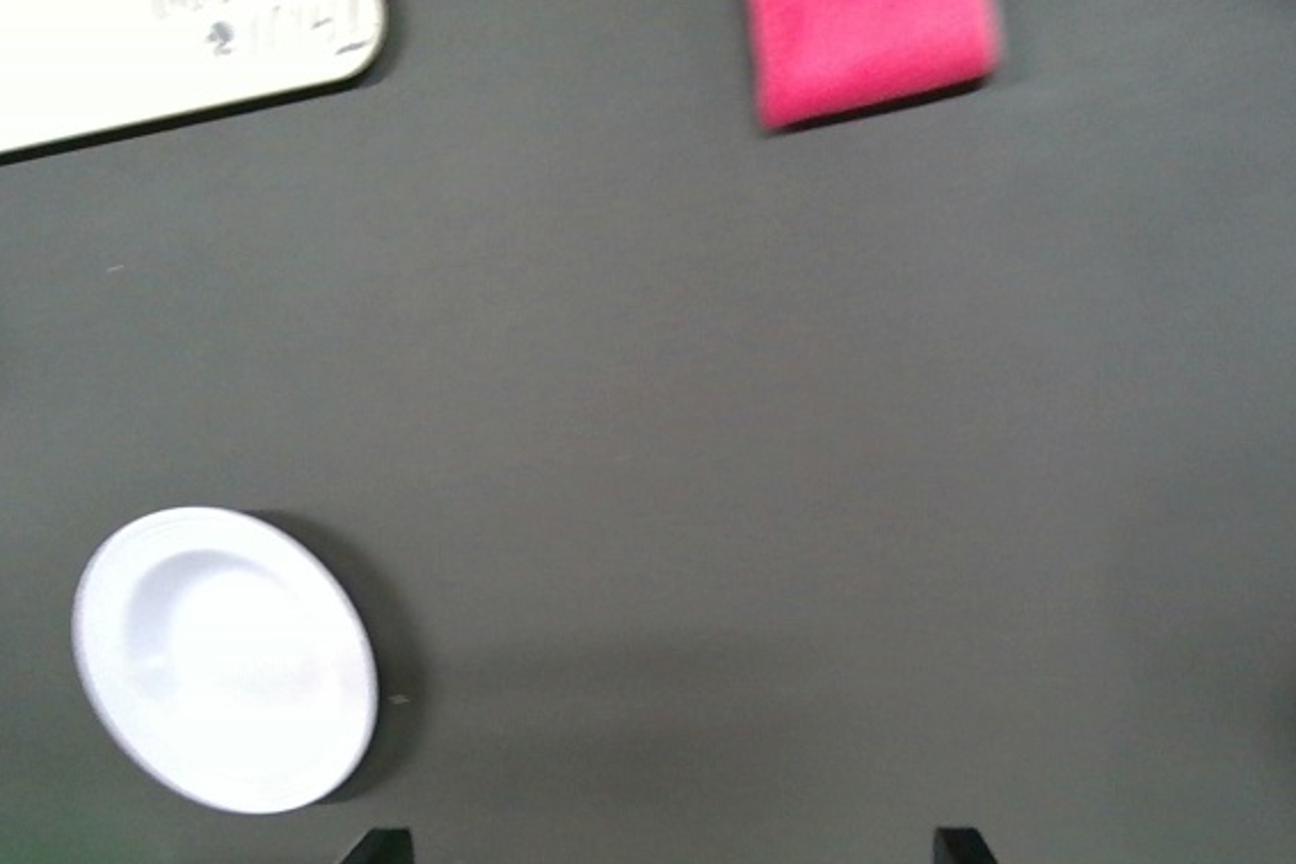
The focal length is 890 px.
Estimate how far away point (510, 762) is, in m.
0.61
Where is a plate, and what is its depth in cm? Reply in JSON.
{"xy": [222, 657], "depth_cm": 61.8}
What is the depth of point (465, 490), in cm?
57.1
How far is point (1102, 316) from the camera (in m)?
0.48
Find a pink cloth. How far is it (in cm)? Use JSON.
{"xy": [833, 53], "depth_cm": 44.9}
